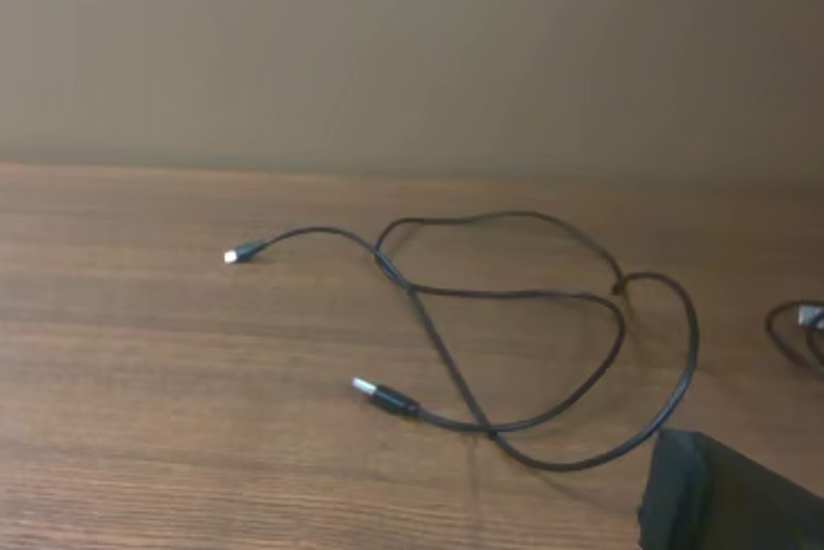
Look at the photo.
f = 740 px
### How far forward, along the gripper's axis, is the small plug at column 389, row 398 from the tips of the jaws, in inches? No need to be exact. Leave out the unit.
9

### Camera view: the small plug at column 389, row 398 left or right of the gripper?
right

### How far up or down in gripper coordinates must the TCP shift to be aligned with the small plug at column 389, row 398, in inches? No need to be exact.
down by 7

